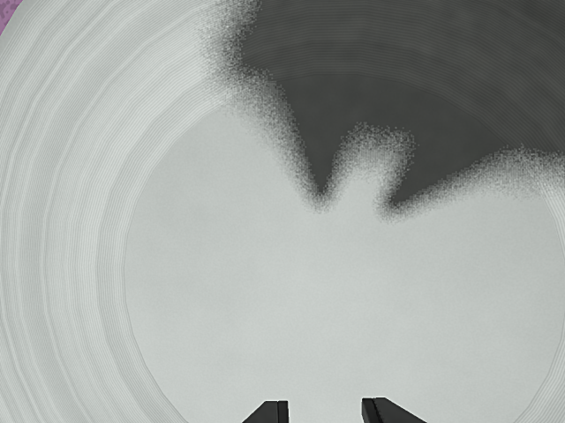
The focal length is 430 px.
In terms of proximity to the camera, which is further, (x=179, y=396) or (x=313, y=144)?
(x=179, y=396)

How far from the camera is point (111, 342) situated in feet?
0.526

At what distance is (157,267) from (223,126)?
2.22 inches

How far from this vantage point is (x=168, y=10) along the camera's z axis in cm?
12.6

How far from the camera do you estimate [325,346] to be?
14.9 centimetres

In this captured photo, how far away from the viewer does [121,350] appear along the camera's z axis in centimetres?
16.1

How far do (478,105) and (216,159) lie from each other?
0.083m

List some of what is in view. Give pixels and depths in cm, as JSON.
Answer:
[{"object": "plate", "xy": [282, 210], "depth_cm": 14.3}]

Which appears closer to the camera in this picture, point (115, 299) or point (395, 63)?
point (395, 63)

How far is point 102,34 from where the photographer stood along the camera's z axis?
0.128 metres

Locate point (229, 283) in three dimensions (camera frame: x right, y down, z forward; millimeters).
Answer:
(-19, 25, 151)

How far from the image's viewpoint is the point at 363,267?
0.466 ft

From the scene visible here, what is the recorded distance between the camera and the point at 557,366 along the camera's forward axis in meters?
0.137

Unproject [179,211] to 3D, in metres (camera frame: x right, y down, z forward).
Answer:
(-0.036, 0.000, 0.149)

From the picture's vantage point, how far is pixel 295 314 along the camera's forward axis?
0.149m

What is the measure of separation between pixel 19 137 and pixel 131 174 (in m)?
0.036

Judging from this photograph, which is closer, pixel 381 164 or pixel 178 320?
pixel 381 164

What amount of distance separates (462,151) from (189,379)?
0.411 ft
